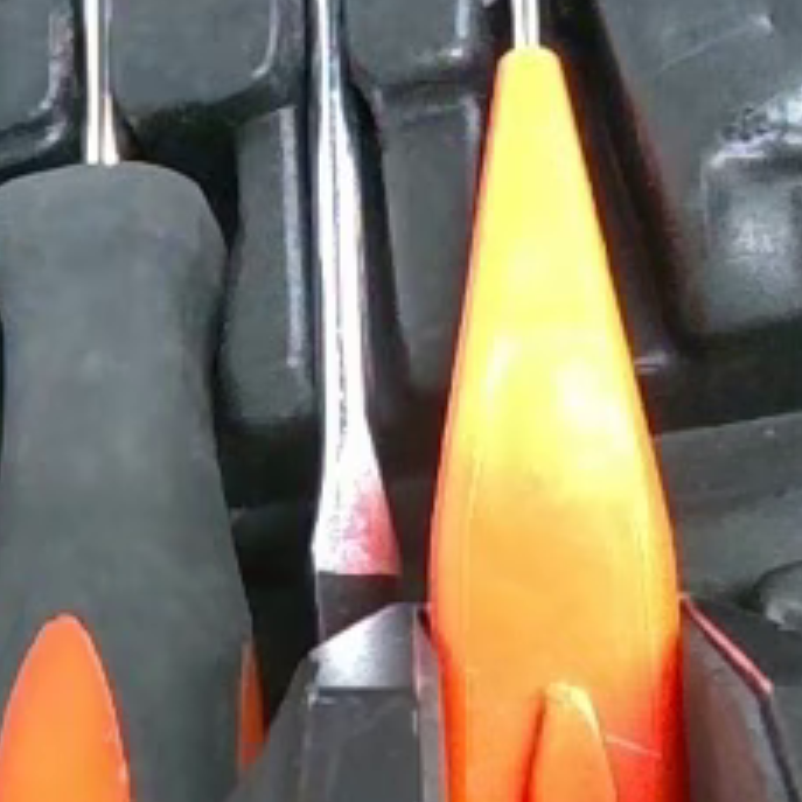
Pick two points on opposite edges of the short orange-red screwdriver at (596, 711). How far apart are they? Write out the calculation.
Physical span ~ 1.5 cm
Edges: (447, 719), (681, 708)
Span in pixels = sqrt((681 - 447)**2 + (719 - 708)**2) = 234 px
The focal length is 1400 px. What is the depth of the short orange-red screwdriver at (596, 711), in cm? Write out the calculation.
Depth = focal length * physical span / span in pixels = 1400 * 1.5 / 234 = 9.0 cm
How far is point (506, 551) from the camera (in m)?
0.093
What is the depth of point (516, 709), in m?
0.089
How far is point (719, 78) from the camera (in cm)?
11.5
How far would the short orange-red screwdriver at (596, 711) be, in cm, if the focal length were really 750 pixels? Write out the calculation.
Depth = focal length * physical span / span in pixels = 750 * 1.5 / 234 = 4.8 cm
